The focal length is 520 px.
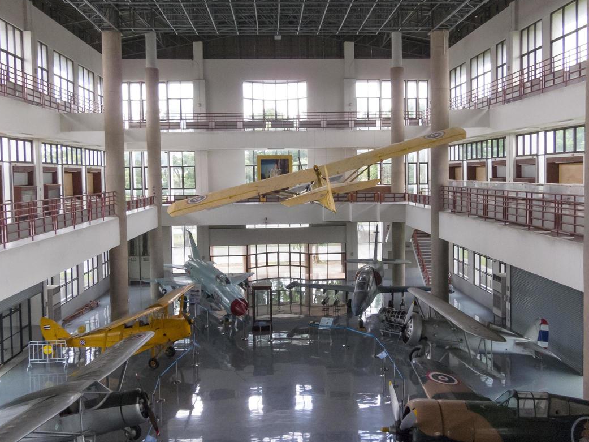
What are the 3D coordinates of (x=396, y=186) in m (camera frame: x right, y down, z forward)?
(5.79, -1.97, 29.13)

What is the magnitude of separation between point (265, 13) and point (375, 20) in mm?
5648

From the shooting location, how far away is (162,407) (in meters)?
15.9

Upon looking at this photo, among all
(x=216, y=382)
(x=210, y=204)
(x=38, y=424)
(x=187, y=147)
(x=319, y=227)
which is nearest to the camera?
(x=38, y=424)

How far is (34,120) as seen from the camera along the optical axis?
2100 centimetres

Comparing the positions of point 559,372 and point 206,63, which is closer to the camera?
point 559,372

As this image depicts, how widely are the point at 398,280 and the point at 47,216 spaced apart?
762 inches

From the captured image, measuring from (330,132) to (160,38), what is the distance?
1558 cm

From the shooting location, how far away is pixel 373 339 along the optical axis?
22.2m

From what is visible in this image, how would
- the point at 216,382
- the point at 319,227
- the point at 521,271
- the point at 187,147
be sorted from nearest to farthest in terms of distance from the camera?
the point at 216,382
the point at 521,271
the point at 187,147
the point at 319,227

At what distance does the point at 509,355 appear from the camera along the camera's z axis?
64.6ft

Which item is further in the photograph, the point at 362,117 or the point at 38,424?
the point at 362,117

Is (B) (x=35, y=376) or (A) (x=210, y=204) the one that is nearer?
(A) (x=210, y=204)

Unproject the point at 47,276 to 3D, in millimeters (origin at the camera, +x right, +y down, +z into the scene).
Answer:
(-6760, 1505, 14367)

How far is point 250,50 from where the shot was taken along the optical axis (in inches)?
1456

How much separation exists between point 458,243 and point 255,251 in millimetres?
20204

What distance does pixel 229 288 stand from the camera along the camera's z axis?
928 inches

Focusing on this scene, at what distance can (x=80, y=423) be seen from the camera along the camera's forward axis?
11.8 m

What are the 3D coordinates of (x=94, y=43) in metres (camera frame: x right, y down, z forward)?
(-13.15, -11.69, 33.89)

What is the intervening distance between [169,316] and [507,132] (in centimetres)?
1748

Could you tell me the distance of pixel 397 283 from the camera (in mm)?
29016

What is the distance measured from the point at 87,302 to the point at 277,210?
12.0 metres

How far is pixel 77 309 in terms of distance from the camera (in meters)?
28.2
